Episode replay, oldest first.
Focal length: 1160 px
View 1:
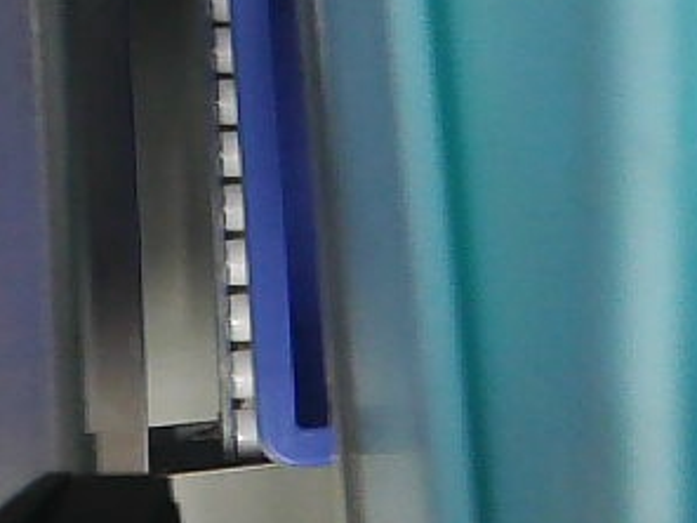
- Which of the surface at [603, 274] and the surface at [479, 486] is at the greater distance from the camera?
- The surface at [479, 486].
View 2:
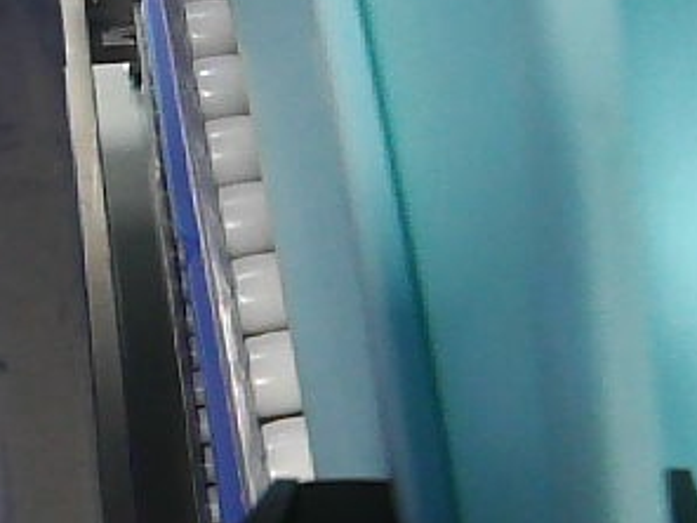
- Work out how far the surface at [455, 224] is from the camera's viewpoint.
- Roughly 0.088 m.
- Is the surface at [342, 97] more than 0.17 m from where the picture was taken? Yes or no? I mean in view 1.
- No.
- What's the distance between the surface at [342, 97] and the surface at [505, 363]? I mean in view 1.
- Roughly 0.047 m.
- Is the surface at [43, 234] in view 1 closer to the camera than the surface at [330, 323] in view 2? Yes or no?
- No.
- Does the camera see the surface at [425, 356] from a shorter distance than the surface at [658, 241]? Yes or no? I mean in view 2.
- Yes.
